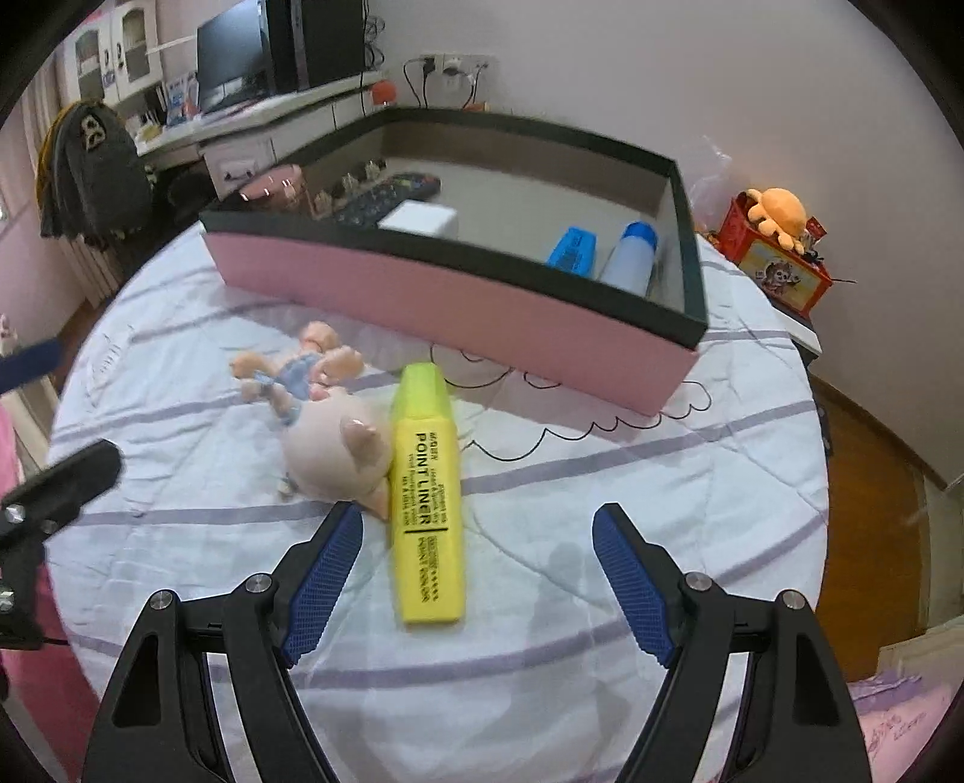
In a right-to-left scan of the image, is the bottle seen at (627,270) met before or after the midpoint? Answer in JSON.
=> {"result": "before"}
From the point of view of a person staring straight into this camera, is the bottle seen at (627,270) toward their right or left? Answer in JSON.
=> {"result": "left"}
